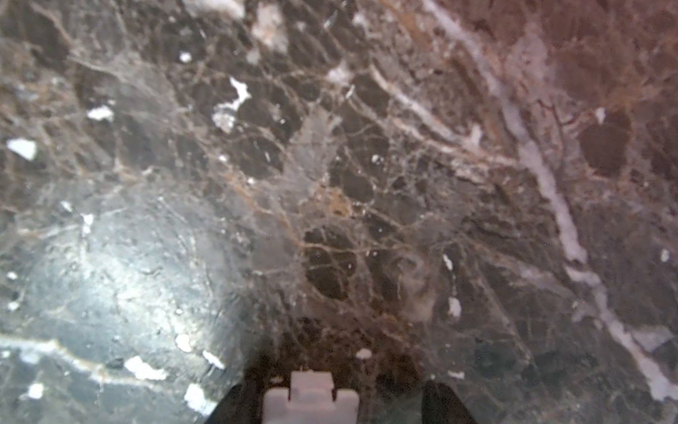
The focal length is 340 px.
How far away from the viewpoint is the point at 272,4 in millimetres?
84

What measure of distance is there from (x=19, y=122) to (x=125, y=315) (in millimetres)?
51

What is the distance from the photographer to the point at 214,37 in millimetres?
84

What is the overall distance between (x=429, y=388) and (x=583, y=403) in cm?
5.9

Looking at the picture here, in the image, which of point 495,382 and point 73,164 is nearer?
point 73,164

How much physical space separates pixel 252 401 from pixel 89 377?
4.5 centimetres

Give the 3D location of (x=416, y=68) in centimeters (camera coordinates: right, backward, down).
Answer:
(2.0, -9.0, -3.5)

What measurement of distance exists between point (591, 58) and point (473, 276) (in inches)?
2.55

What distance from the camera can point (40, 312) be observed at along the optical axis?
8.9 cm

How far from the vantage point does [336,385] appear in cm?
10.0

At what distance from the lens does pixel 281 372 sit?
0.320 feet

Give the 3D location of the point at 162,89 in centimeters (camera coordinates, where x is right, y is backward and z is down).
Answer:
(-4.3, -8.4, -2.8)

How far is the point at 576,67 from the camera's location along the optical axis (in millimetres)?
94

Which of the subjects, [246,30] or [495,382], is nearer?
[246,30]

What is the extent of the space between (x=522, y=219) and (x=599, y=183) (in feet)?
0.082

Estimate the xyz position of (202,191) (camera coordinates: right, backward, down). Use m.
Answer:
(-0.035, -0.089, -0.005)

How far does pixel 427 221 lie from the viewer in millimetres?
96

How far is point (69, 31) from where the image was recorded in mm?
80

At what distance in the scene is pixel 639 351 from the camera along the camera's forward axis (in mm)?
109

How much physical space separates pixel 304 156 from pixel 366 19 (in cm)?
3.6
